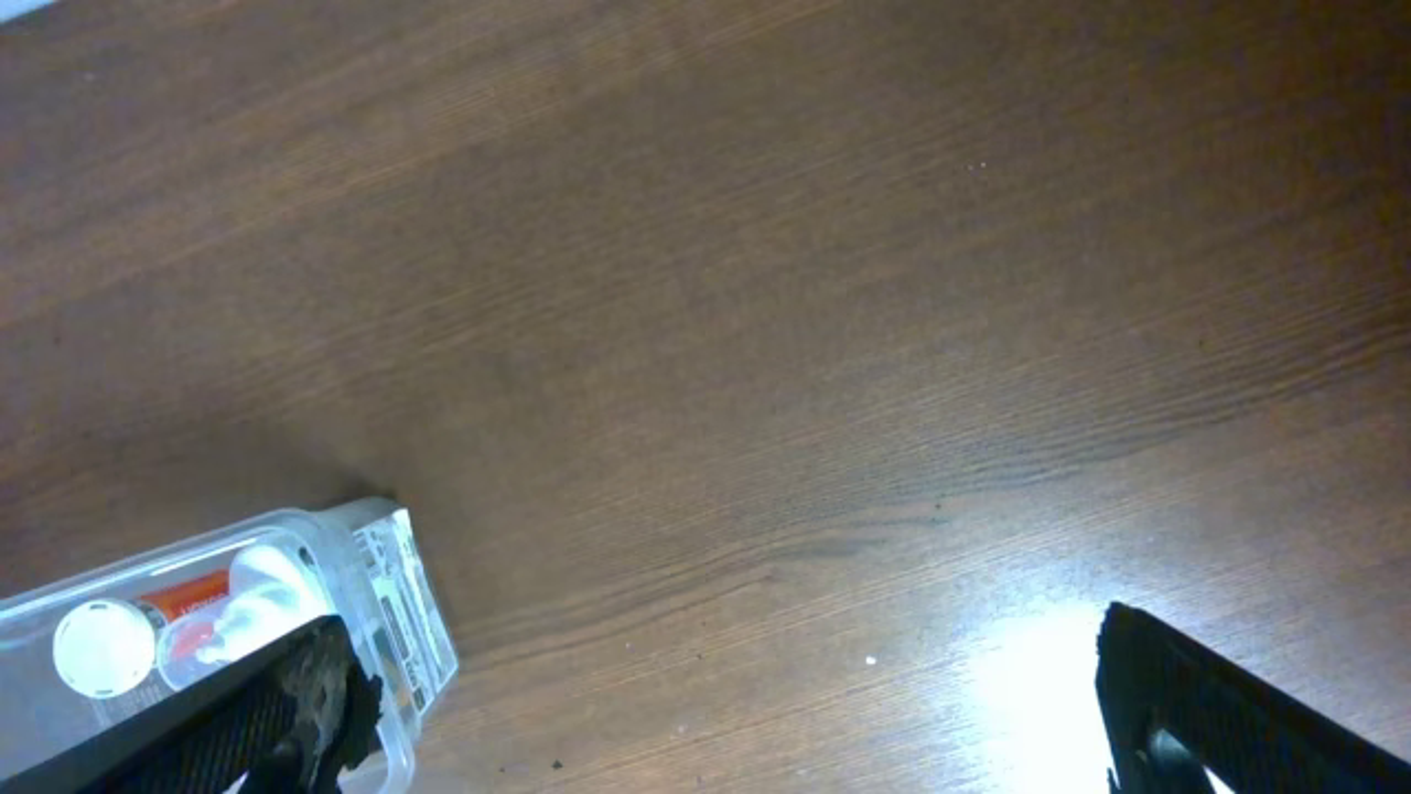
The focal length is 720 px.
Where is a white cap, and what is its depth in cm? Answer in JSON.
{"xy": [104, 638], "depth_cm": 25.0}
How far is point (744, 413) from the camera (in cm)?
38.2
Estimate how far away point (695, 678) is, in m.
0.391
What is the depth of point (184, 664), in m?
0.263
